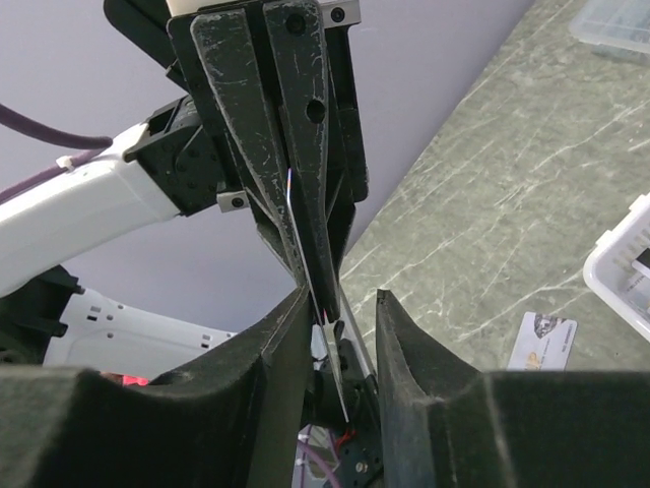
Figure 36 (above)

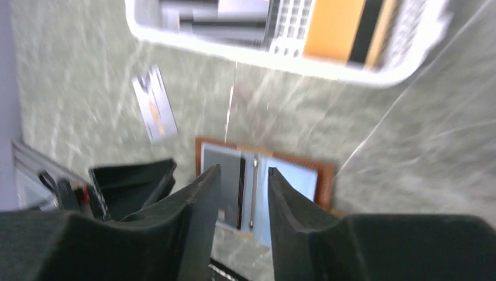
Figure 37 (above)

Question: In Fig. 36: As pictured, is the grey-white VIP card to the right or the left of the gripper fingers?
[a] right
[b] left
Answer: a

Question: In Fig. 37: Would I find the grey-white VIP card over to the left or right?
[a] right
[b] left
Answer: b

